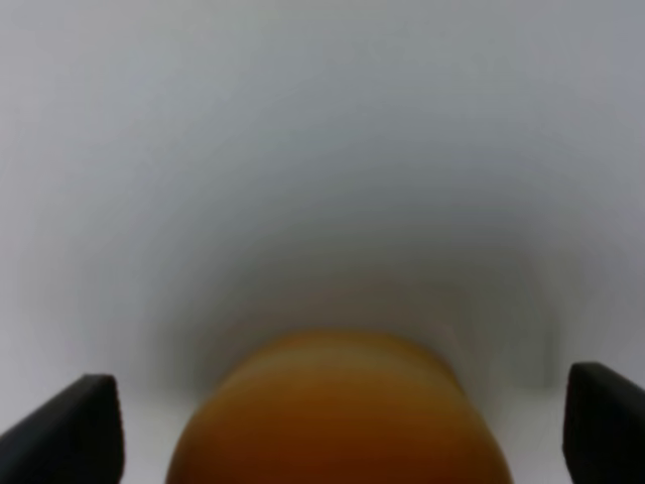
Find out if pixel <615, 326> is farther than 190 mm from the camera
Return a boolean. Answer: false
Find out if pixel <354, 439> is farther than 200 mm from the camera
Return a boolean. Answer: false
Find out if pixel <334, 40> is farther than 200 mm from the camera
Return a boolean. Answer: false
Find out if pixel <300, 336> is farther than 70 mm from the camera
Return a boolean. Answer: true
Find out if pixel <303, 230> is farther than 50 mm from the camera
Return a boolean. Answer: true
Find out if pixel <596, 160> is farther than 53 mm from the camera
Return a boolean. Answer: true
